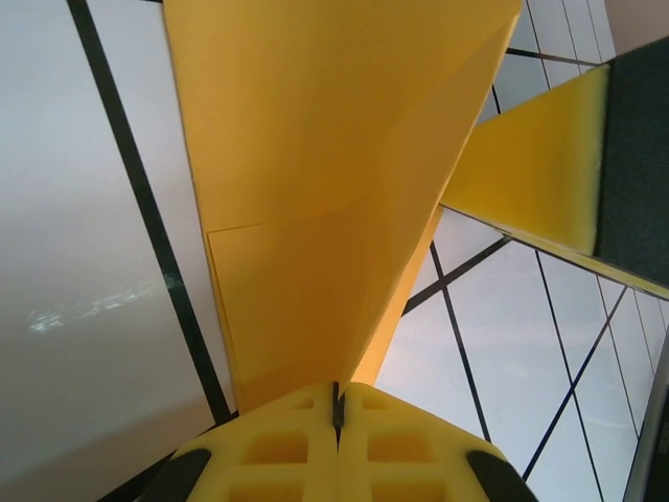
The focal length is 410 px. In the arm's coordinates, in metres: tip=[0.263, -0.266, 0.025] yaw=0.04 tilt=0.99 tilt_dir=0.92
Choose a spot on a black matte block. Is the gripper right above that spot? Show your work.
Black matte block: pixel (632, 222)
Spot straight below the gripper: (290, 398)
Offset right in the picture ≈ 0.021 m
Offset up in the picture ≈ 0.035 m
Picture right, in the arm's axes = (cos(yaw), sin(yaw)) = (cos(0.04), sin(0.04)) = (0.999, 0.040)
Picture up, in the arm's axes = (-sin(yaw), cos(yaw)) = (-0.040, 0.999)
Move = offset right * picture right + offset up * picture up = 0.021 * (0.999, 0.040) + 0.035 * (-0.040, 0.999) = (0.020, 0.036) m
New position = tip + move = (0.263, -0.266) + (0.020, 0.036) = (0.283, -0.230) m
Distance to move = sqrt(0.020^2 + 0.036^2) = 0.041 m
Lined up (within 0.02 m)? 0.041 >= 0.02, so no
